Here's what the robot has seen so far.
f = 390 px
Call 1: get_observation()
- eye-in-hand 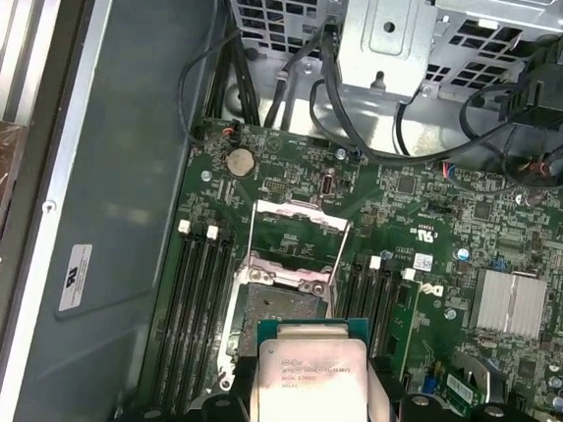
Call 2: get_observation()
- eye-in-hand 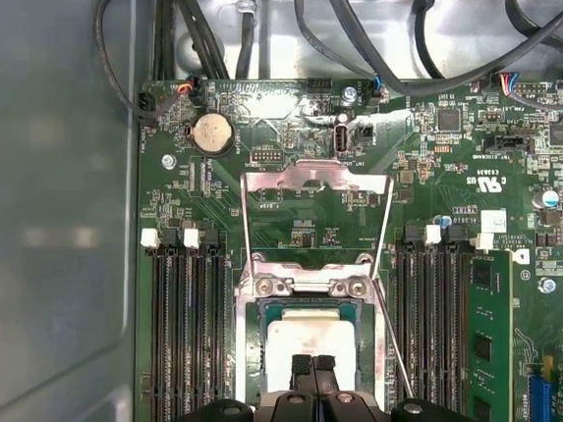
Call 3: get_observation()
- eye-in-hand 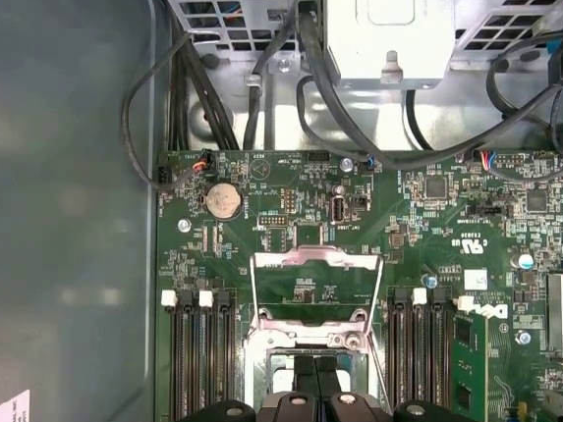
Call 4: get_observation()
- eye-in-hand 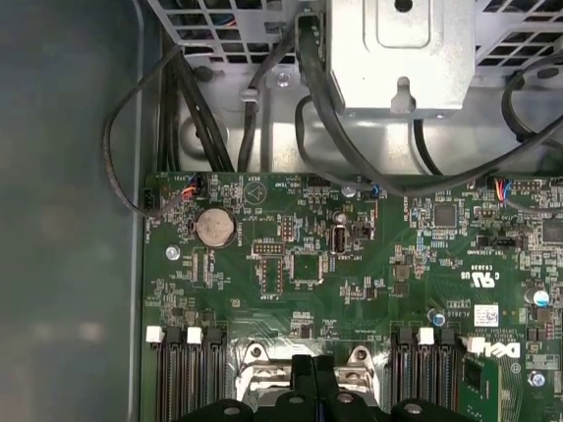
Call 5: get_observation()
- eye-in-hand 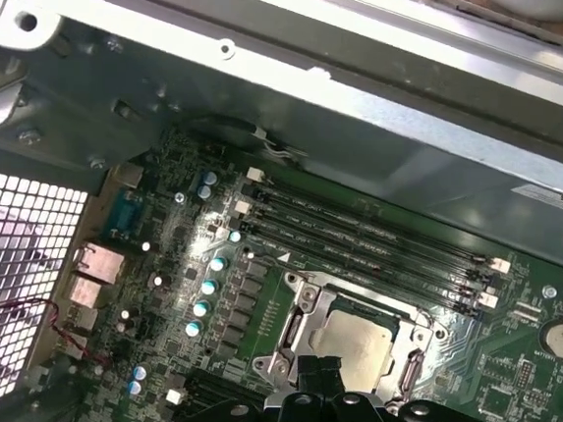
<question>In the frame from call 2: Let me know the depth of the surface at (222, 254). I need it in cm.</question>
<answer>Roughly 20.1 centimeters</answer>
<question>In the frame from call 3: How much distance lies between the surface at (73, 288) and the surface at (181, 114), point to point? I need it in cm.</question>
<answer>Roughly 13.4 centimeters</answer>
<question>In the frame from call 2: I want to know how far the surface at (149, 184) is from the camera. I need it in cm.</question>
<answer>Roughly 20.6 centimeters</answer>
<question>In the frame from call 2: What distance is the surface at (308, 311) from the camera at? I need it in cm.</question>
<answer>Roughly 19.1 centimeters</answer>
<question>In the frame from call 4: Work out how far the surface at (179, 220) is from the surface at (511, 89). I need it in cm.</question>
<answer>Roughly 18.7 centimeters</answer>
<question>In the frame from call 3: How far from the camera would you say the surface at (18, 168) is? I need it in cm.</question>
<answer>Roughly 12.1 centimeters</answer>
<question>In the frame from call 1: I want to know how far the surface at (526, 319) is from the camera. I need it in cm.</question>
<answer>Roughly 26.3 centimeters</answer>
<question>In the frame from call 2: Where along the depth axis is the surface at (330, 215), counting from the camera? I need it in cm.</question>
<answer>Roughly 20.1 centimeters</answer>
